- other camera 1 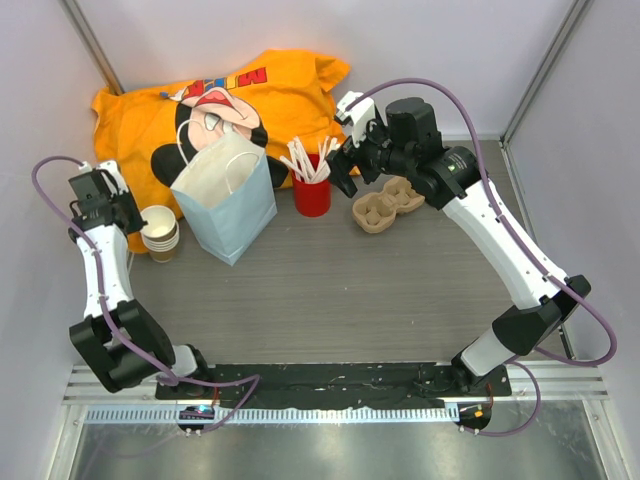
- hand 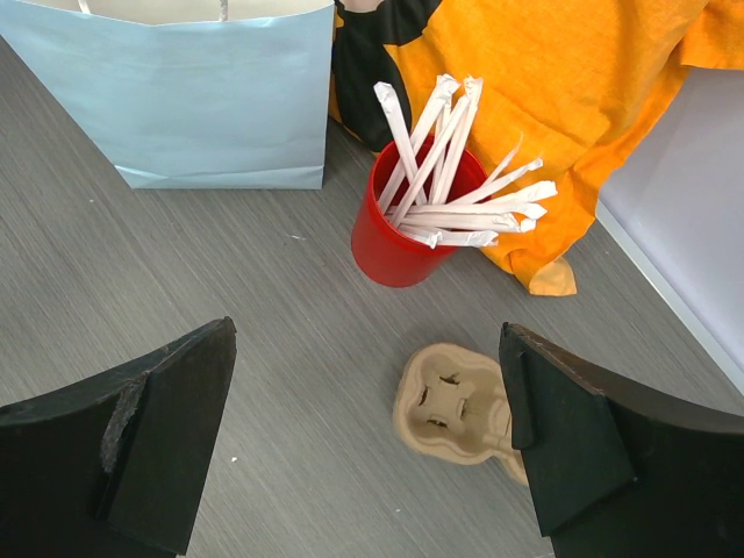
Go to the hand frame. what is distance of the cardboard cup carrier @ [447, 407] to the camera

470 millimetres

